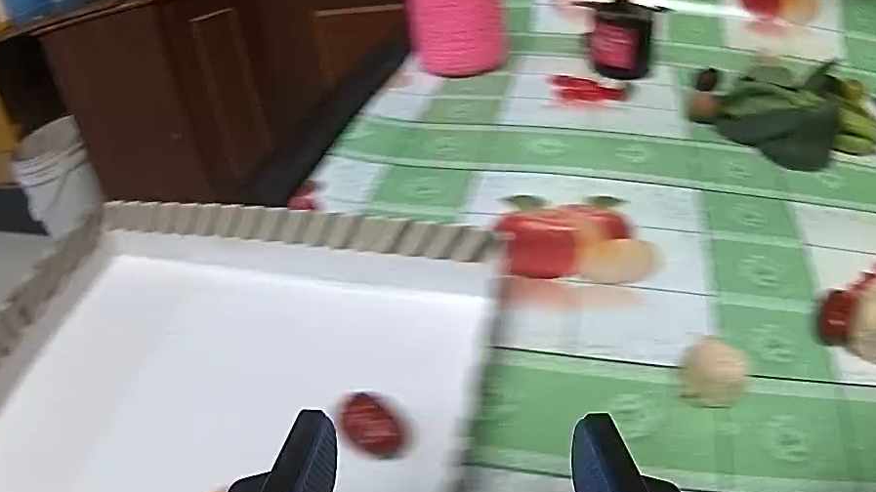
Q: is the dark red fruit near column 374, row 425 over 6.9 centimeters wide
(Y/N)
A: N.
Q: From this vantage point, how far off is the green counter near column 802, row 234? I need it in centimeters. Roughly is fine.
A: Roughly 30 centimeters.
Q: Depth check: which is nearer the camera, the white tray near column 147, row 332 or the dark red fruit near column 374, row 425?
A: The dark red fruit.
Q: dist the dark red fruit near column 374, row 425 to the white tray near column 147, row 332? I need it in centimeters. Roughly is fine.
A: Roughly 14 centimeters.
